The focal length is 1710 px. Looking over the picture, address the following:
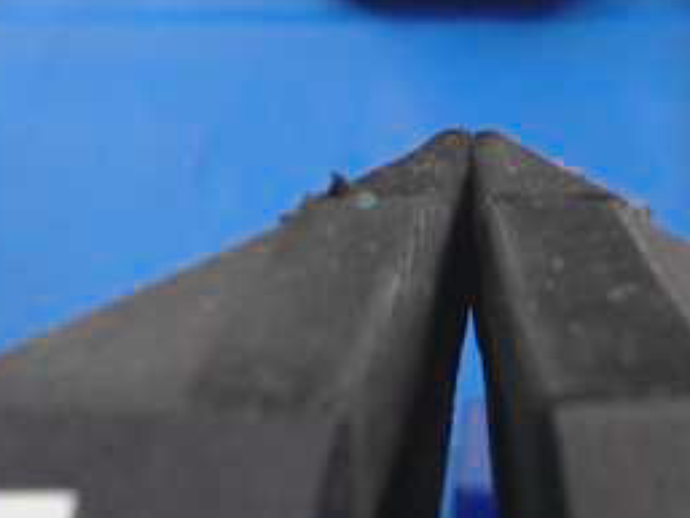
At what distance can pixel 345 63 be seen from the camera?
2.359ft

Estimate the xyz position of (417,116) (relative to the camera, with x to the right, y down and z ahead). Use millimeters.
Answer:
(29, -57, 689)

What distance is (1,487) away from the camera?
0.280ft

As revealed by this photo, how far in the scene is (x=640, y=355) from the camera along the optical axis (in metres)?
0.101

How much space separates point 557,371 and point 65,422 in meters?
0.028

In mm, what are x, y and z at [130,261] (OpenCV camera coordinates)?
(-77, 1, 622)

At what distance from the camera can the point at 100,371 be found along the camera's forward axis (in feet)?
0.327

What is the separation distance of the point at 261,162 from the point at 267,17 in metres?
0.108

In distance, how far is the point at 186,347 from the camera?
104 millimetres

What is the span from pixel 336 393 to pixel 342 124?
1.928ft

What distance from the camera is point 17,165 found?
2.194 ft

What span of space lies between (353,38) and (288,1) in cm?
4.2

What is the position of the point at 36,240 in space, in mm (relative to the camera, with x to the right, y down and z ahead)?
(-112, -7, 633)

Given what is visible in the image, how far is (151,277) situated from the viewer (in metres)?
0.615

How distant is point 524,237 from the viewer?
12.6 centimetres

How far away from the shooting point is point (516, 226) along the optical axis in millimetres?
129

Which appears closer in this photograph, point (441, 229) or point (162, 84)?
point (441, 229)

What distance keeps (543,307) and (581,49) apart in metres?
0.627

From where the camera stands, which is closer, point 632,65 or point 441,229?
point 441,229

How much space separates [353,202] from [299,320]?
0.097 feet
